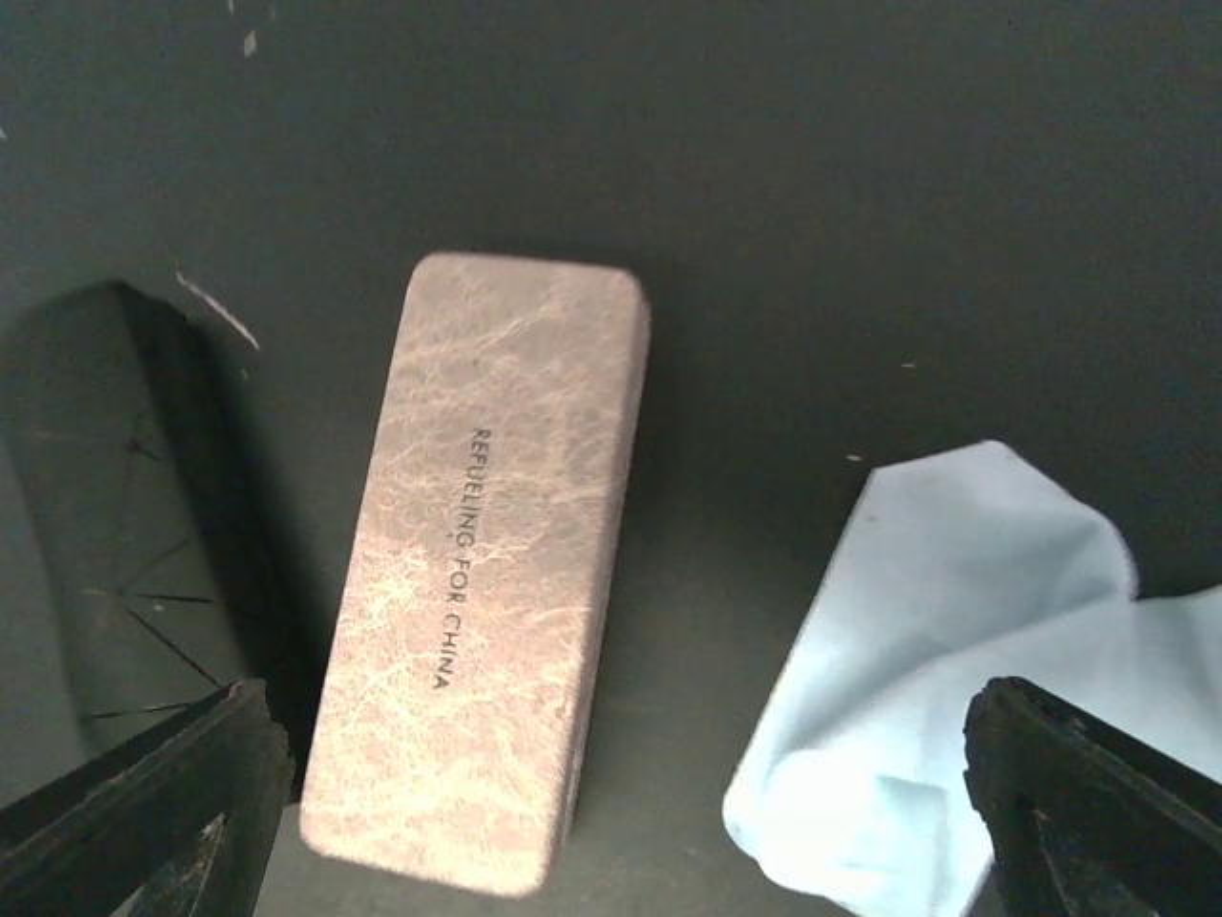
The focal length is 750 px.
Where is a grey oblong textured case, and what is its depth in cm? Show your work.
Position in the image: (443, 768)
Edge pixels: (421, 877), (546, 263)
Apparent size = √((546 − 421)² + (877 − 263)²) = 627 px
True size ≈ 15.6 cm
Depth = focal length × true size / apparent size = 750 × 15.6 / 627 = 18.7 cm
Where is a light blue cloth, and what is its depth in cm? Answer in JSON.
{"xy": [974, 574], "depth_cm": 20.6}
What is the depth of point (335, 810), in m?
0.181
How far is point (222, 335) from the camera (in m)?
0.250
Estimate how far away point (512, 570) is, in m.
0.187
